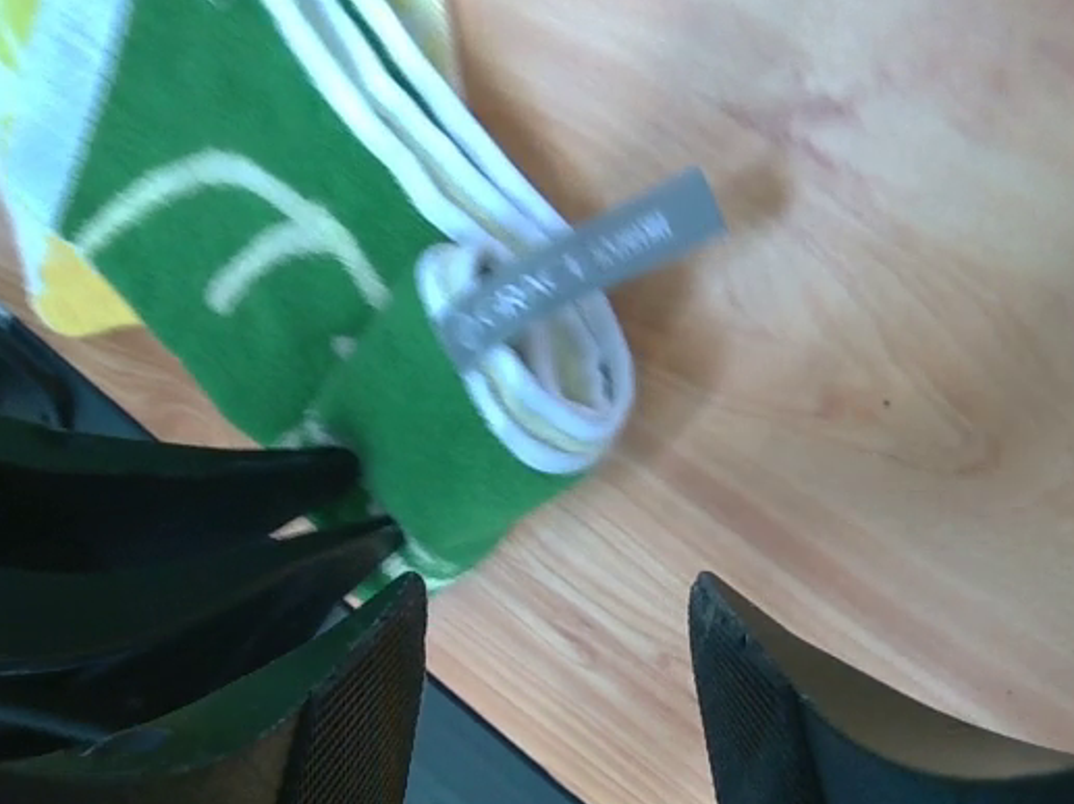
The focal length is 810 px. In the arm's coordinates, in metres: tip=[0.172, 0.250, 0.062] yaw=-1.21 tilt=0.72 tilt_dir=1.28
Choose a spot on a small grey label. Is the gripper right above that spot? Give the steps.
Small grey label: pixel (649, 231)
Going straight down, the gripper lands at: (683, 497)
Gap right in the picture ≈ 0.002 m
Gap up in the picture ≈ 0.062 m
Picture right, in the arm's axes = (cos(yaw), sin(yaw)) = (cos(-1.21), sin(-1.21)) = (0.353, -0.936)
Picture up, in the arm's axes = (-sin(yaw), cos(yaw)) = (0.936, 0.353)
Move = gap right · picture right + gap up · picture up = 0.002 · (0.353, -0.936) + 0.062 · (0.936, 0.353) = (0.059, 0.020) m
Target = tip + move = (0.172, 0.250) + (0.059, 0.020) = (0.231, 0.270) m
Length of the move = √(0.059² + 0.020²) = 0.062 m
Lined up (within 0.02 m)? 0.062 ≥ 0.02, so no
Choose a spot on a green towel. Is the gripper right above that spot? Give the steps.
Green towel: pixel (256, 158)
Going straight down, the gripper lands at: (683, 497)
Gap right in the picture ≈ -0.108 m
Gap up in the picture ≈ 0.071 m
Picture right, in the arm's axes = (cos(yaw), sin(yaw)) = (cos(-1.21), sin(-1.21)) = (0.353, -0.936)
Picture up, in the arm's axes = (-sin(yaw), cos(yaw)) = (0.936, 0.353)
Move = gap right · picture right + gap up · picture up = -0.108 · (0.353, -0.936) + 0.071 · (0.936, 0.353) = (0.028, 0.126) m
Target = tip + move = (0.172, 0.250) + (0.028, 0.126) = (0.200, 0.376) m
Length of the move = √(0.028² + 0.126²) = 0.129 m
Lined up (within 0.02 m)? 0.129 ≥ 0.02, so no
